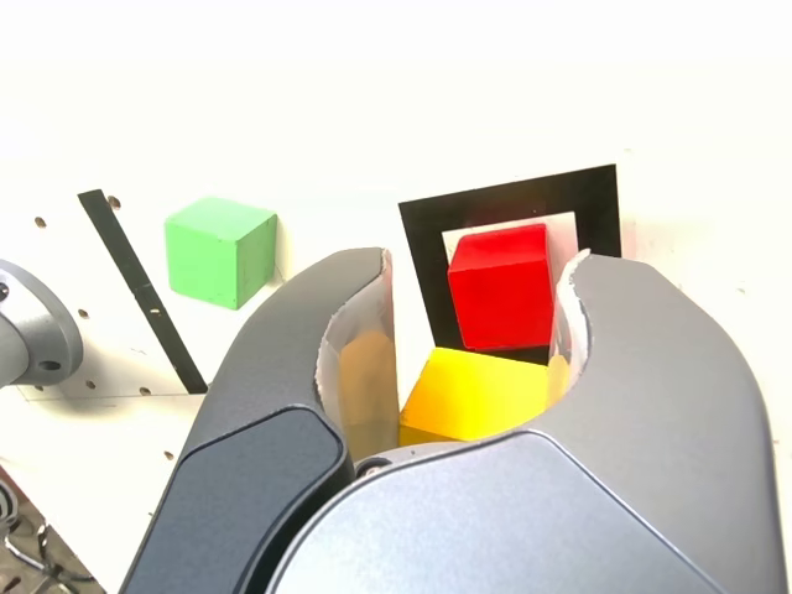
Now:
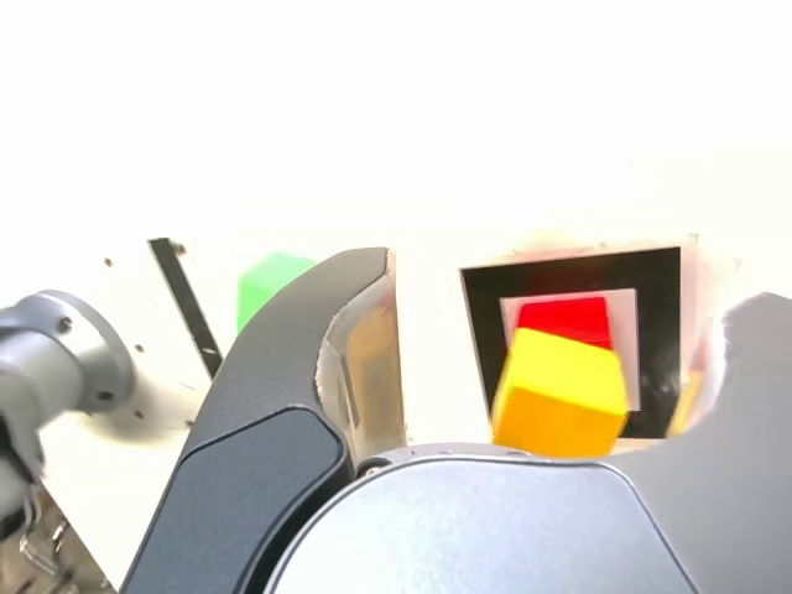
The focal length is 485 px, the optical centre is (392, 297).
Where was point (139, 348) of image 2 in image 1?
[83, 313]
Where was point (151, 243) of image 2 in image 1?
[82, 197]
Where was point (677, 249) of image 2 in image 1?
[613, 166]
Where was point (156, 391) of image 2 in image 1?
[106, 358]
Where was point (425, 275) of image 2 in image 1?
[364, 212]
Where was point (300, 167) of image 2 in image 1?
[227, 103]
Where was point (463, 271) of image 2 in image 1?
[403, 205]
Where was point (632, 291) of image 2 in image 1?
[572, 214]
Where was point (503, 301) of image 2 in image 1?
[445, 235]
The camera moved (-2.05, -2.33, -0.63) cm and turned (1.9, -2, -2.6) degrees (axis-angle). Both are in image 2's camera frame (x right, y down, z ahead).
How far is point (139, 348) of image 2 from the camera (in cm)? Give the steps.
Match in image 1: (83, 313)
Lens distortion: small
With the camera's turn undone = (83, 313) rotated by (-1.9, 2, 2.6) degrees = (105, 315)
Parallax in x = 105 - 139 = -34 px
Pixels from centre = 105 - 392 = -287 px
Depth = (focal length · move right - pixels from centre · move ahead) / parallax = (485 · (-2.05) - (-287) · (-0.63)) / (-34) = (-994.25 - 180.81) / (-34) = -1175.06 / (-34) = 34.6 cm
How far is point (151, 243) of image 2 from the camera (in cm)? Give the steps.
Match in image 1: (82, 197)
Lens distortion: small
With the camera's turn undone = (82, 197) rotated by (-1.9, 2, 2.6) degrees = (112, 202)
Parallax in y = 202 - 243 = -41 px
Pixels from centre = 202 - 297 = -95 px
Depth = (focal length · move down - pixels from centre · move ahead) / parallax = (485 · (-2.33) - (-95) · (-0.63)) / (-41) = (-1130.05 - 59.85) / (-41) = -1189.9 / (-41) = 29.0 cm
